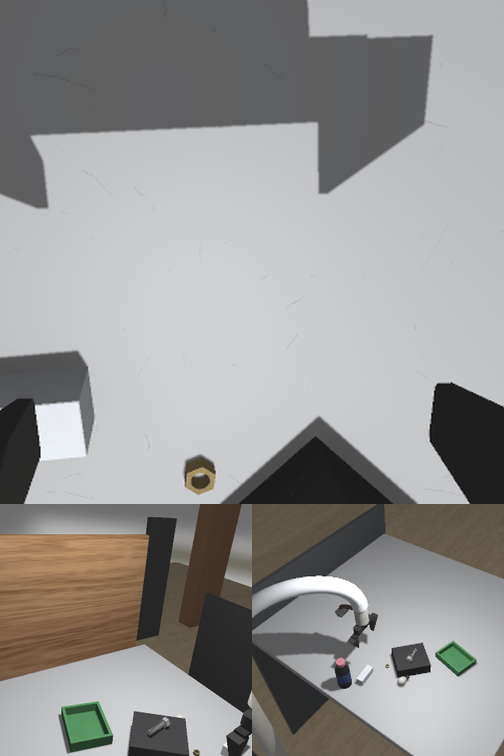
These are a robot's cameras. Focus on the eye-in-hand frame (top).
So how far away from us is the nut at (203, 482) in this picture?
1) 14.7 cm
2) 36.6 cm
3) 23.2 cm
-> 3)
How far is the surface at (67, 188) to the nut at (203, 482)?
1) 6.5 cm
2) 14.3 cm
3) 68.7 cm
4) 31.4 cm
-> 2)
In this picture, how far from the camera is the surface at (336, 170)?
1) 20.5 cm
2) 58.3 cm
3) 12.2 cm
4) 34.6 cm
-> 1)
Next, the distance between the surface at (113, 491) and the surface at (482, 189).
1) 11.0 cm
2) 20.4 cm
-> 2)
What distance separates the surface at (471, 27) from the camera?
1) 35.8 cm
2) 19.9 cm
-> 2)
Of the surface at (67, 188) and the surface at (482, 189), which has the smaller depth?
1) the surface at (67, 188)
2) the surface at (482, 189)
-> 1)
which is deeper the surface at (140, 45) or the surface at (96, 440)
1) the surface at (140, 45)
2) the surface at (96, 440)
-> 2)
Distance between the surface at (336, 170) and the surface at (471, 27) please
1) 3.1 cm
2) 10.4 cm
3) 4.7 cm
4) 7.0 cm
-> 4)
